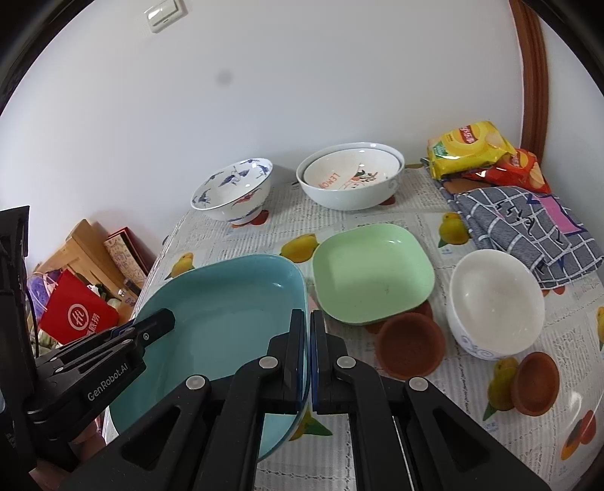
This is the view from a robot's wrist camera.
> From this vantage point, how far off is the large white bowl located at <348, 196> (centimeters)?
I'd estimate 33.5 cm.
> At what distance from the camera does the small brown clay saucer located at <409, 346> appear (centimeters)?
Depth: 21.4 cm.
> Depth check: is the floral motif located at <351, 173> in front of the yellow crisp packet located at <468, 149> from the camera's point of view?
no
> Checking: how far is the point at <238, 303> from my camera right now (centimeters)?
It's 15.6 cm away.
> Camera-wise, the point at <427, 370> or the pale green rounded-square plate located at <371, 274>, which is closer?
The point at <427, 370>, I think.
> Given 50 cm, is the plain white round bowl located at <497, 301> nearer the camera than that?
yes
